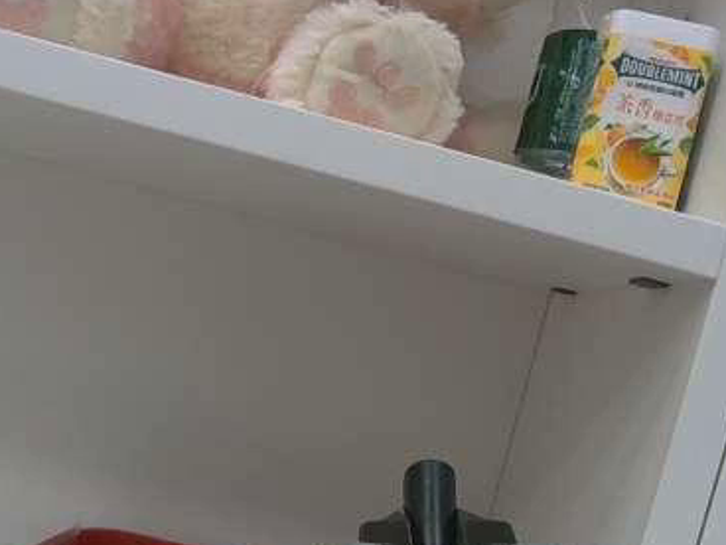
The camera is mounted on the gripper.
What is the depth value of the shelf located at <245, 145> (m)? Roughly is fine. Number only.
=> 0.25
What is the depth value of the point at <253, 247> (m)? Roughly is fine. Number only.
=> 0.49
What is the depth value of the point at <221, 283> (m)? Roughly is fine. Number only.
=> 0.49
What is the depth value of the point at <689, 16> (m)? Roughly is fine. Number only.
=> 0.35
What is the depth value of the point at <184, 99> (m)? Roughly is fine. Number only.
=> 0.25
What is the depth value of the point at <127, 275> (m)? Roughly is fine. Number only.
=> 0.49
